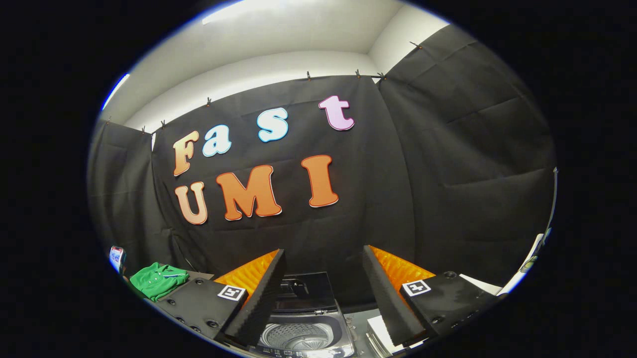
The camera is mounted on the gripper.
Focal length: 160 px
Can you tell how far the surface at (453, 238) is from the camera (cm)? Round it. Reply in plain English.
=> From where the picture was taken, the surface at (453, 238) is about 60 cm away.
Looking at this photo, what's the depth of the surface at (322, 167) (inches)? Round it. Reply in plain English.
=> In camera coordinates, the surface at (322, 167) has a depth of 36 in.
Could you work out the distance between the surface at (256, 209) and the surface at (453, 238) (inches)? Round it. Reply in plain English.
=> The surface at (453, 238) lies at a distance from the surface at (256, 209) of about 44 in.
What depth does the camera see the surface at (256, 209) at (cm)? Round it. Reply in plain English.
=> The range from the camera to the surface at (256, 209) is 87 cm.
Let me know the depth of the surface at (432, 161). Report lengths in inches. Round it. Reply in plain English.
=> In this image, the depth of the surface at (432, 161) is roughly 29 in.
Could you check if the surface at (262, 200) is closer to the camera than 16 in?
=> no
